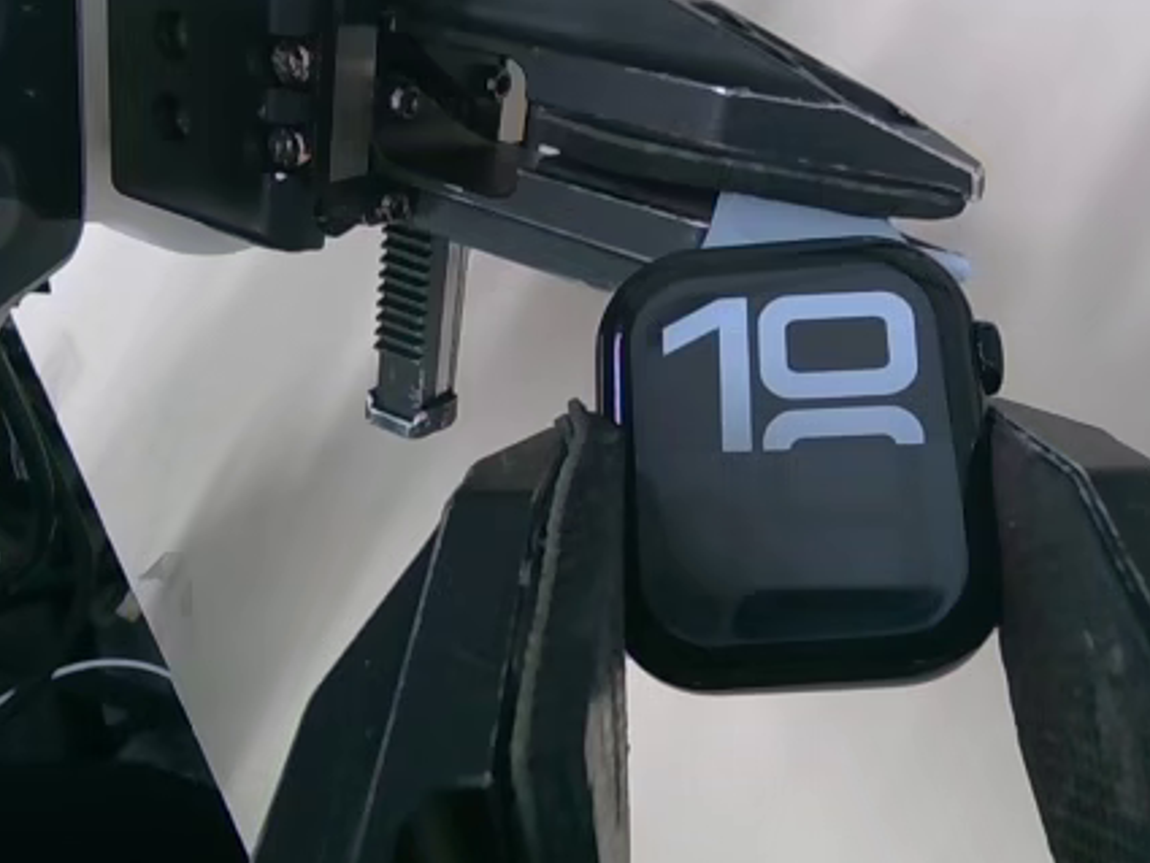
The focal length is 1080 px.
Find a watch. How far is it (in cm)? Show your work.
Location: (802, 466)
Edges: (794, 238), (799, 687)
Size in the image = √((799 − 794)² + (687 − 238)²) = 449 px
Real size ≈ 4.2 cm
Distance = focal length × real size / size in the image = 1080 × 4.2 / 449 = 10.1 cm
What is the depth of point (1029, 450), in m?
0.09
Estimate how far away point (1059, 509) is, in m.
0.08
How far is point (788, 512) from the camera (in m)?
0.09
